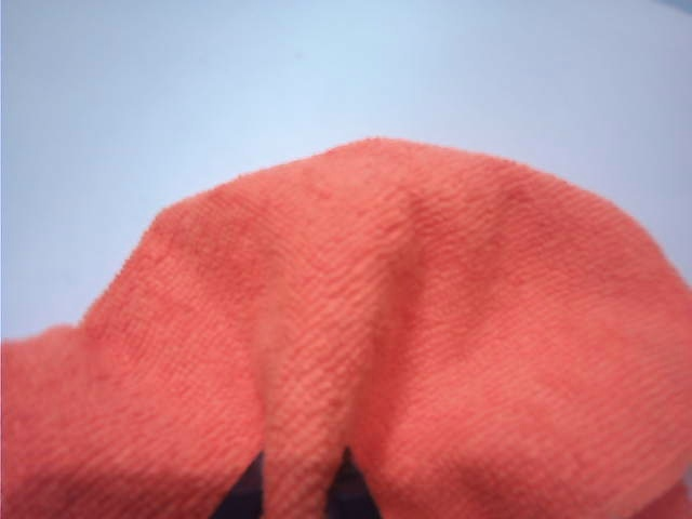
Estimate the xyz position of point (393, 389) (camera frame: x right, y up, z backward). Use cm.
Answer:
(0.8, -2.9, -10.8)

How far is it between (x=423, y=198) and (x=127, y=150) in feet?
0.337

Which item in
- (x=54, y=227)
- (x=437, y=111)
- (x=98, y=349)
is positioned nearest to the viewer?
(x=98, y=349)

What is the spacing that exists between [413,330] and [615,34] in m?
0.159

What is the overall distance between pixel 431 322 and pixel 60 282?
103 mm

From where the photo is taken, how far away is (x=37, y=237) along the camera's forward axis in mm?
144

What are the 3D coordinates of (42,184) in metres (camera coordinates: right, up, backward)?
(-0.096, 0.024, -0.152)

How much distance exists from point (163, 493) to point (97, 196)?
9.3 centimetres

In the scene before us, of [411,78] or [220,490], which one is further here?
[411,78]

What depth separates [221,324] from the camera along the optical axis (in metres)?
0.117

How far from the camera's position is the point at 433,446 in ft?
0.342

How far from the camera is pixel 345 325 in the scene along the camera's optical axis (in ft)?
0.318

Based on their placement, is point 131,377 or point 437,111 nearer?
point 131,377

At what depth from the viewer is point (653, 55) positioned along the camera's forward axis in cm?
18.8

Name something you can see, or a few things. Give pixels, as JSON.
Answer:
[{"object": "cloth", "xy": [412, 304]}]

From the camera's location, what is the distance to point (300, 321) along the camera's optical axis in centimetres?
9.8

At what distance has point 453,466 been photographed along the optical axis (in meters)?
0.102

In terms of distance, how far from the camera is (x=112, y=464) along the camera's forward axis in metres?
0.101
